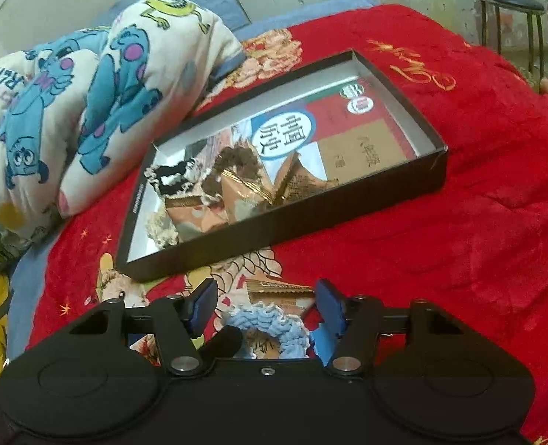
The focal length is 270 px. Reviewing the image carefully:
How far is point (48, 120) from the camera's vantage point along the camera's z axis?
1.126ft

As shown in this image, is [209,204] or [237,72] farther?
[237,72]

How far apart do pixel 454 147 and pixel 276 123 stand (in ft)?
0.67

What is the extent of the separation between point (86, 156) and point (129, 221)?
0.751 ft

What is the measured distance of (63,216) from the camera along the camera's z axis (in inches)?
18.52

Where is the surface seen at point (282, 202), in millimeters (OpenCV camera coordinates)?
(6, -15, 209)

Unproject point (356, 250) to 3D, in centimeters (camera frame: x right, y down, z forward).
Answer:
(6.1, 2.1, 19.7)

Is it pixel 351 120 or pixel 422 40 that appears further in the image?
pixel 422 40

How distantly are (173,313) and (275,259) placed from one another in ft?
0.47

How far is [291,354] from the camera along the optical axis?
135 mm

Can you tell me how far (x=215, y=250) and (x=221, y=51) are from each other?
1.483 ft

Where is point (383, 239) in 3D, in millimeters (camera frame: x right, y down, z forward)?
(81, 13, 192)

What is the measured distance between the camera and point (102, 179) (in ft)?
1.36

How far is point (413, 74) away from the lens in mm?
267

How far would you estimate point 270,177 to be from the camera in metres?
0.27

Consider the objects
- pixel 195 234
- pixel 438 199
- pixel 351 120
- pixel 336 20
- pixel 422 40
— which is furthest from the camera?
pixel 336 20

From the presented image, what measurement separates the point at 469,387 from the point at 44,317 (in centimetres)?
50.3

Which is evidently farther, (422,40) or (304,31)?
(304,31)

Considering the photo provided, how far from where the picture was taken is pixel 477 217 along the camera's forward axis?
0.16 meters

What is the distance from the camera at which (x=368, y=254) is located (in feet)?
0.63

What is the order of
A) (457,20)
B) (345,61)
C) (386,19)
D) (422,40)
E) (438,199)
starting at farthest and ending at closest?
(457,20) → (386,19) → (422,40) → (345,61) → (438,199)

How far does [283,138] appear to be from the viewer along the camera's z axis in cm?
29.6

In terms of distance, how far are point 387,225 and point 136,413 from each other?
0.644 ft
